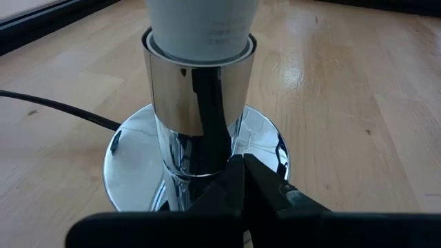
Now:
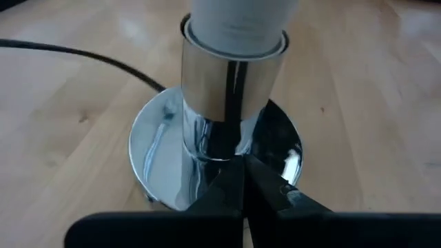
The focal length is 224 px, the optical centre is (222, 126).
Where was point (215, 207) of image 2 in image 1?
on the gripper
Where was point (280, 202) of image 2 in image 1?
on the gripper
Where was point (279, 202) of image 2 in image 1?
on the gripper
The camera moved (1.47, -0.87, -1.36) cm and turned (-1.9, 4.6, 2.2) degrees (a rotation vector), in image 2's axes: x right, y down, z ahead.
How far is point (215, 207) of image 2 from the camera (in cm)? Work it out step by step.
In image 1: it moves with the camera, so can't triangulate
Depth by eye ≈ 5.9 cm
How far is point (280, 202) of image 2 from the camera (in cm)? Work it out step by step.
In image 1: it moves with the camera, so can't triangulate
Depth by eye ≈ 6.3 cm
